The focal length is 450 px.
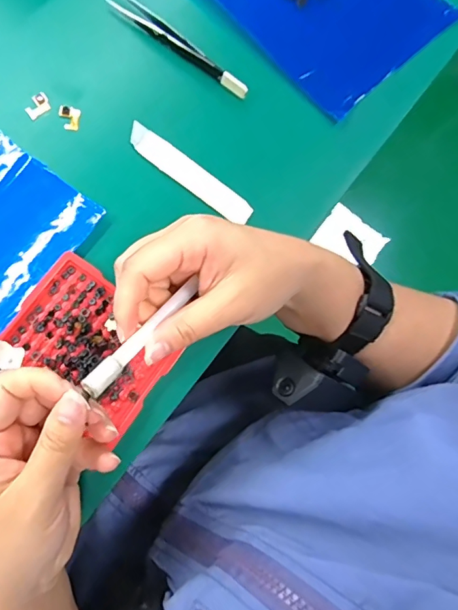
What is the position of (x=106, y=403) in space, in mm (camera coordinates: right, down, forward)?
(-78, 61, 270)

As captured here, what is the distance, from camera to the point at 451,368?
13.18 inches

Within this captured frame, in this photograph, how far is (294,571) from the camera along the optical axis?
0.218m

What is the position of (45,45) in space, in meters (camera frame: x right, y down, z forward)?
(-0.138, -0.195, 0.312)

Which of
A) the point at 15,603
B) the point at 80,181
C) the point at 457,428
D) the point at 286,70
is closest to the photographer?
the point at 15,603

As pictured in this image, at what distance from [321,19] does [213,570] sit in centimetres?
39.3

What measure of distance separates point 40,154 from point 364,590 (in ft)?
0.998

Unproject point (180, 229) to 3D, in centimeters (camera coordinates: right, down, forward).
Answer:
(-2.7, -4.0, 23.1)

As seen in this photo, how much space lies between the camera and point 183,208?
0.312 m

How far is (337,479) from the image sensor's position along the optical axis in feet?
0.803

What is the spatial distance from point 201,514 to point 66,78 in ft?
1.033

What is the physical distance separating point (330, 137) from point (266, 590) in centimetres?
29.2

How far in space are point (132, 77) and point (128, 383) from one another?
22.1 cm

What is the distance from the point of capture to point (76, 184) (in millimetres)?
295

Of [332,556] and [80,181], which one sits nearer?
[332,556]

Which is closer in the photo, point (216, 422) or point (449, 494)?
point (449, 494)

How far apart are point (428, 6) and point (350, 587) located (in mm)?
413

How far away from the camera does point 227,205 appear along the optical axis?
32.1cm

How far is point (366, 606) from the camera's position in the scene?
0.206m

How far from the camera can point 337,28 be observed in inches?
14.69

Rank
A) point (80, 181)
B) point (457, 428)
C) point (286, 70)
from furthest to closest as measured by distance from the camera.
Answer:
1. point (286, 70)
2. point (80, 181)
3. point (457, 428)

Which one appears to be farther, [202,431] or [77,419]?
[202,431]

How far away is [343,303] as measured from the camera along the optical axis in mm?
296
